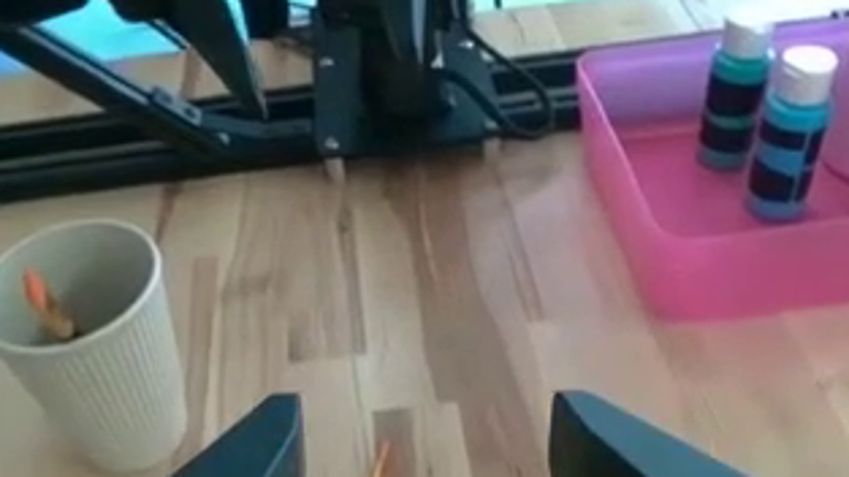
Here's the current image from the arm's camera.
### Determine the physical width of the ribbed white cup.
7.5 cm

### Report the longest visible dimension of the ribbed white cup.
12.2 cm

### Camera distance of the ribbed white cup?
35.9 cm

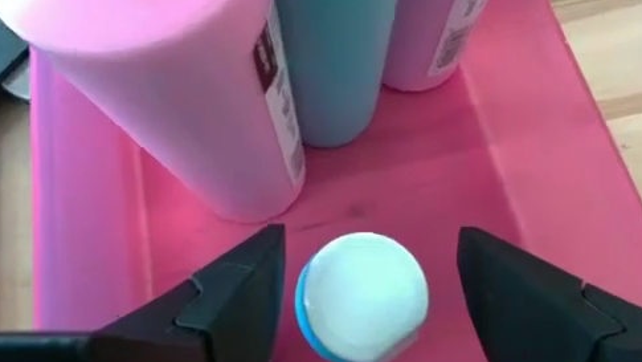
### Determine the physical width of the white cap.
2.7 cm

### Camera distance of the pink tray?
18.1 cm

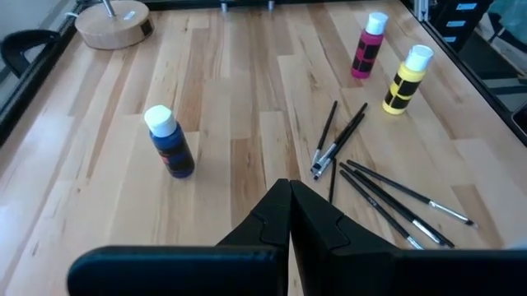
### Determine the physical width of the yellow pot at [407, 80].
3.2 cm

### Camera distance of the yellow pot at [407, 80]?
34.9 cm

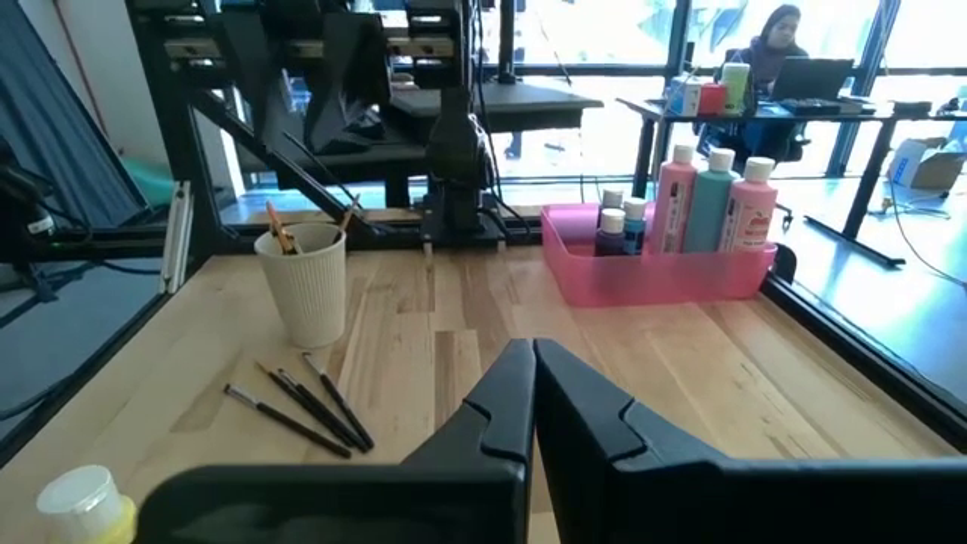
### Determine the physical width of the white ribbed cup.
7.0 cm

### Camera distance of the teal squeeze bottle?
57.7 cm

